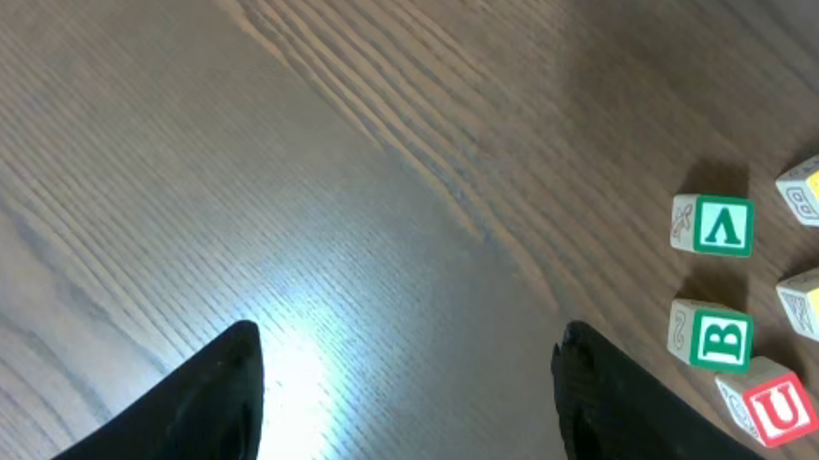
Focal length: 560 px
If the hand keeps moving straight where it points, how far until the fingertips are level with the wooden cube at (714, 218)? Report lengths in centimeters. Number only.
17.9
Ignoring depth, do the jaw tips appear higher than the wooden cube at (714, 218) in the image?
no
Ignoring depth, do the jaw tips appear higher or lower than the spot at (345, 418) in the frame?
higher
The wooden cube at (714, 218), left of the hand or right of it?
right
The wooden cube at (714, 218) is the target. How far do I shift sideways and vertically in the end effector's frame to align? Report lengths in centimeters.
right: 16.3, down: 8.6
